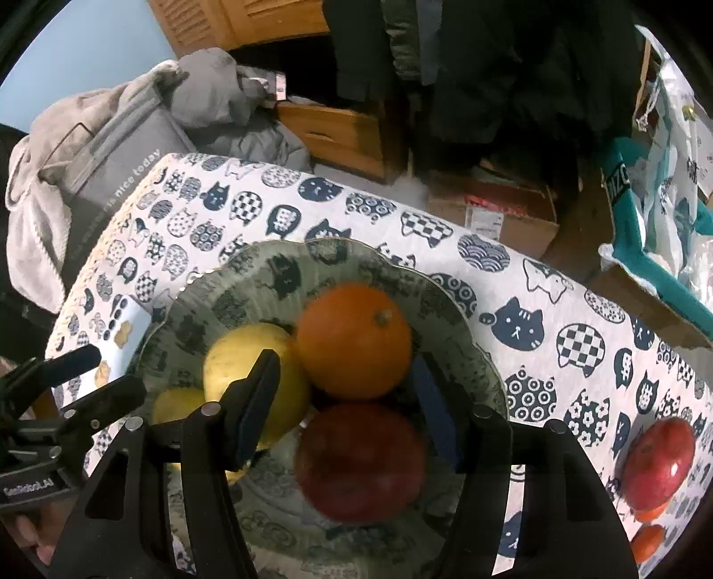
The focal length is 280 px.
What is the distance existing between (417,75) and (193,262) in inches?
14.98

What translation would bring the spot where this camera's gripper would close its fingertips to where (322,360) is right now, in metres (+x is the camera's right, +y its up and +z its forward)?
(-0.012, 0.001, 0.003)

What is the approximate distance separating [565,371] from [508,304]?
63 mm

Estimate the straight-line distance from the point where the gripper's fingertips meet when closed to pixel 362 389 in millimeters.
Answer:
17

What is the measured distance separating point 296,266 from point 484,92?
305mm

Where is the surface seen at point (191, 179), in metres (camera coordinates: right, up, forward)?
(-0.192, 0.137, 0.287)

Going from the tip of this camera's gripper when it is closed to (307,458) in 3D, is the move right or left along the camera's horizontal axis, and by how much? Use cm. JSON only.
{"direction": "left", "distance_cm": 1.9}

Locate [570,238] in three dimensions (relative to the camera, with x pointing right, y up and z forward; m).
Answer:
(0.395, 0.087, 0.356)

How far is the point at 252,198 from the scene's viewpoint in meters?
0.249

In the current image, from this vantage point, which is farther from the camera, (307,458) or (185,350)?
(185,350)

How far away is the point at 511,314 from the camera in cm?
16.1

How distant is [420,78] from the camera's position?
0.973 ft

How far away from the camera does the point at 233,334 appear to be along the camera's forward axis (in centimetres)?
15.3

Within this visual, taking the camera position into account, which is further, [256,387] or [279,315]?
[279,315]

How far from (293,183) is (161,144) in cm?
29.5

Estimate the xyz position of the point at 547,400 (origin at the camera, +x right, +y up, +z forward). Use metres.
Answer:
(0.128, -0.071, 0.128)

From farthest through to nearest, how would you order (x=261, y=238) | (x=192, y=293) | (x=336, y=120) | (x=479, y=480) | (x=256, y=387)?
(x=336, y=120) → (x=261, y=238) → (x=192, y=293) → (x=256, y=387) → (x=479, y=480)

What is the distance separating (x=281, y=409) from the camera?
134 mm

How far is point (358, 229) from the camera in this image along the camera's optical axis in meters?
0.206

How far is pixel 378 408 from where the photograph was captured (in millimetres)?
131

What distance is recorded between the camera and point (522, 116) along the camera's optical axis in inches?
11.75

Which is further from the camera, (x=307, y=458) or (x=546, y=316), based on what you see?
(x=546, y=316)

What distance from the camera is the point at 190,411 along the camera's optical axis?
0.137m

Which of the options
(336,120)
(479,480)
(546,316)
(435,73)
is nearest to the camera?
(479,480)

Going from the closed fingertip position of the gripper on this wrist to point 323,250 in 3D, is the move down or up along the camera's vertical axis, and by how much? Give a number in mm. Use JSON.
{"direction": "up", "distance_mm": 65}

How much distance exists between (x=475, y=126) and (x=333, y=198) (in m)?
0.238

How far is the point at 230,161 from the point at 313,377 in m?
0.265
